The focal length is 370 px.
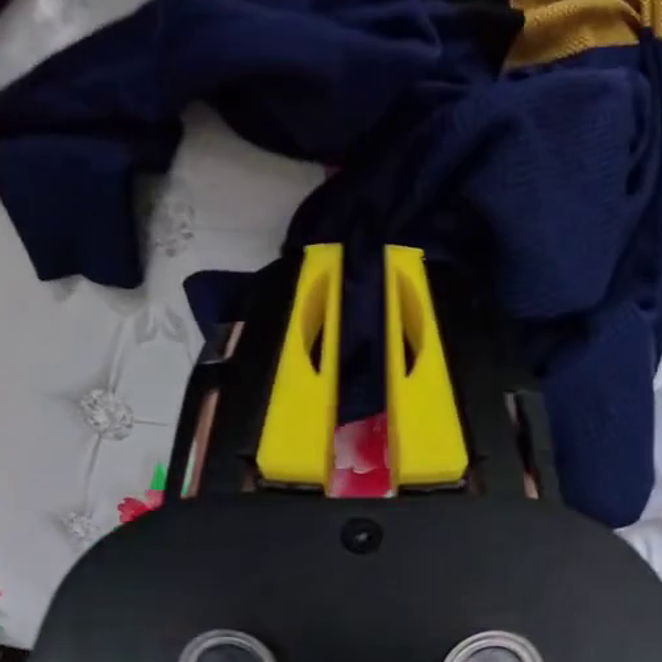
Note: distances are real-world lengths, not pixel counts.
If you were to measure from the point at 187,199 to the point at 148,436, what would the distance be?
174 mm

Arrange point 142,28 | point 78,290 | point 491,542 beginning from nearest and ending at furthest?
point 491,542
point 142,28
point 78,290

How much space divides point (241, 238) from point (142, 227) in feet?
0.217

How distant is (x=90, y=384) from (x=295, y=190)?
20.4cm

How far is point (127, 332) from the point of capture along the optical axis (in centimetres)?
23.7

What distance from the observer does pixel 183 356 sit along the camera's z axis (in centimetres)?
24.6

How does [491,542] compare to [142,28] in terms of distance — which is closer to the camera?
[491,542]

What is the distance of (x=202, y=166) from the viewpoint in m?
0.211

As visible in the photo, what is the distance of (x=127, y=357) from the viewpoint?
0.242m

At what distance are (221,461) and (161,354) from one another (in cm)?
19.7

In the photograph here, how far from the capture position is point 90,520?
28.1 centimetres

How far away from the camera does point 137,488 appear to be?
0.902ft

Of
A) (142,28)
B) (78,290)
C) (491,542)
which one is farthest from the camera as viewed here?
(78,290)

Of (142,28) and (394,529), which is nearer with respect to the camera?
(394,529)

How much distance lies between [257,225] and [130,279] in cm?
8.9

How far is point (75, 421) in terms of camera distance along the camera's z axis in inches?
9.95

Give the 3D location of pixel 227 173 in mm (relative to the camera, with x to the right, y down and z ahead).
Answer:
(-67, -96, 214)

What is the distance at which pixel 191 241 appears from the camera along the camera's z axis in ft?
0.736

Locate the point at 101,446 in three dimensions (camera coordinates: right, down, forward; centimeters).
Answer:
(-17.8, 9.8, 26.1)

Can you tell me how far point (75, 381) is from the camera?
0.243 meters

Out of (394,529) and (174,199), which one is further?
(174,199)

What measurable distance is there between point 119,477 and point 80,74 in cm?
29.2

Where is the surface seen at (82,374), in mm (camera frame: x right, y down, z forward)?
(-181, 39, 242)
